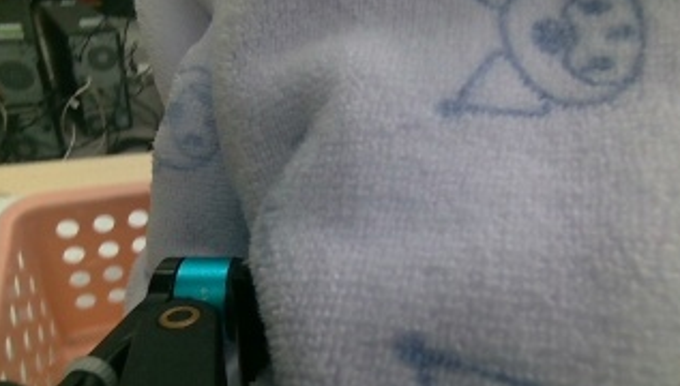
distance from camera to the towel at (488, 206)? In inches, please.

Roughly 2 inches.

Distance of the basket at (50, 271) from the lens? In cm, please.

Roughly 28 centimetres.

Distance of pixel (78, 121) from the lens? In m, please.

Roughly 1.45 metres.

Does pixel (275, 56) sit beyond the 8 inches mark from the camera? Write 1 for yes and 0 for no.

0

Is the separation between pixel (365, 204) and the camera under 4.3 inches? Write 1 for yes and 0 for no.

1

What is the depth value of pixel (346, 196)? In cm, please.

Roughly 6 centimetres.

